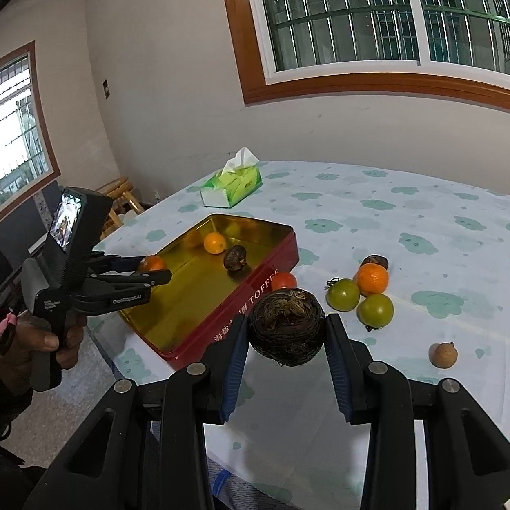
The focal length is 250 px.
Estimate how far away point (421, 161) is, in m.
0.714
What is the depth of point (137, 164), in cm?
194.2
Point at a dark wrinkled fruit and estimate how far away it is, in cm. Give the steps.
Location: (234, 260)
Endpoints: (234, 245), (234, 271)
Size in pixels = 271 − 245 = 26 px
True size ≈ 3.8 cm
Depth = focal length × true size ÷ size in pixels = 250 × 3.8 ÷ 26 = 36.5 cm
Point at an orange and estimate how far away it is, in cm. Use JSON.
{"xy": [370, 276], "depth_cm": 26.9}
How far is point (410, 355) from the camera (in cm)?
21.5
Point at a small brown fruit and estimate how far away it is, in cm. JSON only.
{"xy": [443, 356], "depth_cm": 18.7}
